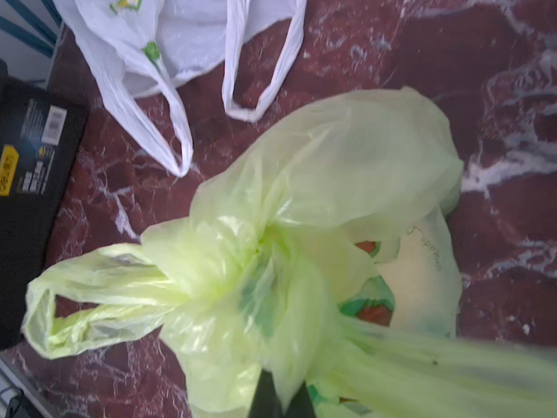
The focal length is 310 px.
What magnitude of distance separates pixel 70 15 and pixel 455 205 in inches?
17.08

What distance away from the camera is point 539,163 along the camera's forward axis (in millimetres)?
219

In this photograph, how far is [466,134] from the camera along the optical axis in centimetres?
23.7

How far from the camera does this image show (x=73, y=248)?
0.41 meters

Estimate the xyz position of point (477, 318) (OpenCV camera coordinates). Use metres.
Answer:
(0.144, 0.073, 0.230)

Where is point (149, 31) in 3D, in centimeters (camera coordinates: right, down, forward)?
(-13.6, -17.4, 32.6)

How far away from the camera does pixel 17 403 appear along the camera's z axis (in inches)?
16.90

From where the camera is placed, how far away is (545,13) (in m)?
0.22

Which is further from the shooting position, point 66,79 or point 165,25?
point 66,79

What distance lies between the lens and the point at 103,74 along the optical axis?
1.081 feet

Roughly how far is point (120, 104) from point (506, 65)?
0.34 metres

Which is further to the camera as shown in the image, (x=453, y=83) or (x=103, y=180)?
(x=103, y=180)

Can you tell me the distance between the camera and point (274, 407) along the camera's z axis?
0.07m

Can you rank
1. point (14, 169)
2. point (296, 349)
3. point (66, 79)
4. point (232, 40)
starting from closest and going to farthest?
point (296, 349)
point (232, 40)
point (14, 169)
point (66, 79)

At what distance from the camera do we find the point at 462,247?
0.24 metres

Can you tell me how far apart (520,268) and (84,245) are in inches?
18.01

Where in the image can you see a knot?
(259,260)

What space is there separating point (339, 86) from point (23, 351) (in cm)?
52.8
